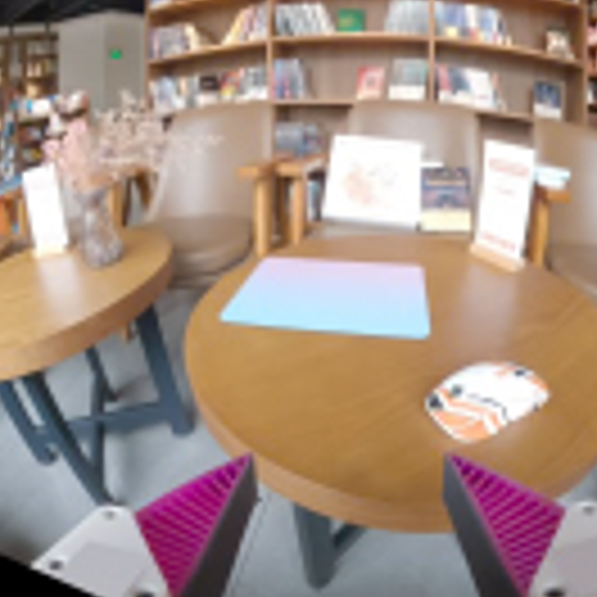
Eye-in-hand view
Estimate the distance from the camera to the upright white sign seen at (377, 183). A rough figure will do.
46 inches

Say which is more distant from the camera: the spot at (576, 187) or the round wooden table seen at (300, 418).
The spot at (576, 187)

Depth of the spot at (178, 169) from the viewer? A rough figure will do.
54 inches

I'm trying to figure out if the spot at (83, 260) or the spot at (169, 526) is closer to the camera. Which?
The spot at (169, 526)

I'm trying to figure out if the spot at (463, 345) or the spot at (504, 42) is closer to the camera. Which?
The spot at (463, 345)

